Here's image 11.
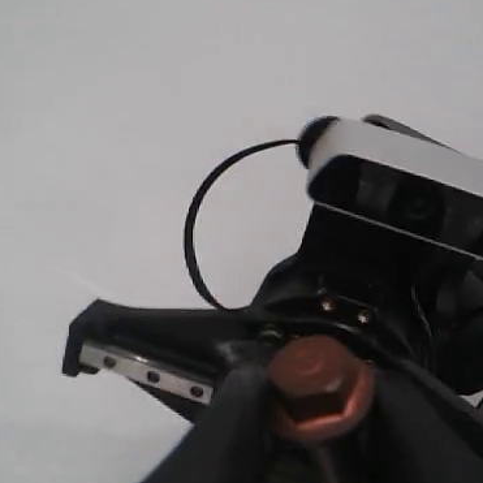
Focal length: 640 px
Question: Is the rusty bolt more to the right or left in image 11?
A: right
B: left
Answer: A

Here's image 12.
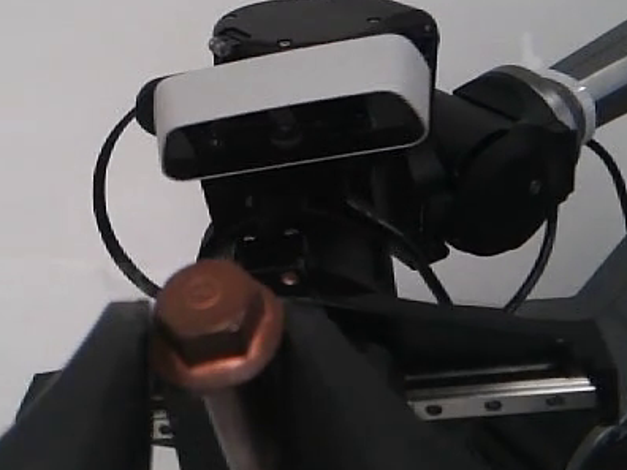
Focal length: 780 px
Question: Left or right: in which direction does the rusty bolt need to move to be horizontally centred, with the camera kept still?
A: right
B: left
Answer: A

